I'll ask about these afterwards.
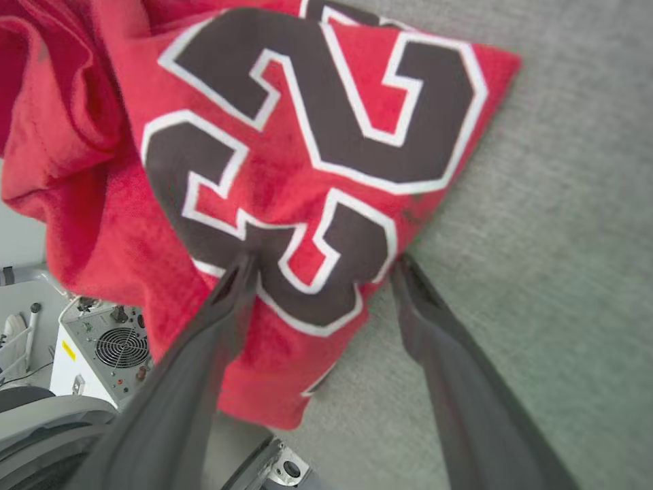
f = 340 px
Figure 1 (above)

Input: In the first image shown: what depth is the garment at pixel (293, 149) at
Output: around 96 mm
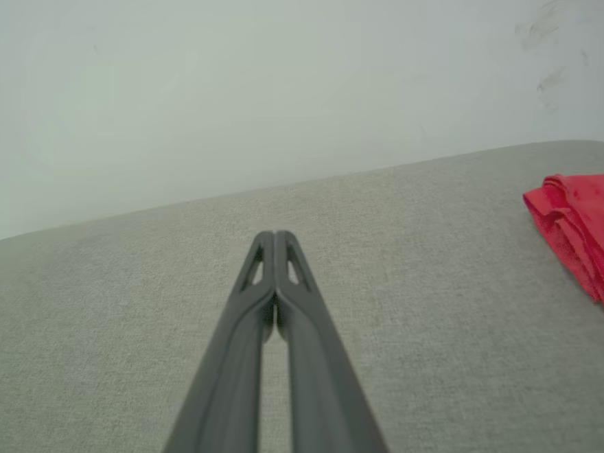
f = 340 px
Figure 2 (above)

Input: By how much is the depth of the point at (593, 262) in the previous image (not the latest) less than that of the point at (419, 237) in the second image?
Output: 221 mm
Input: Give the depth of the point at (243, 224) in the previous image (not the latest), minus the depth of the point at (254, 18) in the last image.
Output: -441 mm
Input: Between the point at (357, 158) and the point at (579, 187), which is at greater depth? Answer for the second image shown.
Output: the point at (357, 158)
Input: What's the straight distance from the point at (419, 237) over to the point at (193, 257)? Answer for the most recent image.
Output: around 222 mm
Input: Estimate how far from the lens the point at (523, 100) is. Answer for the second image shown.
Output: around 596 mm
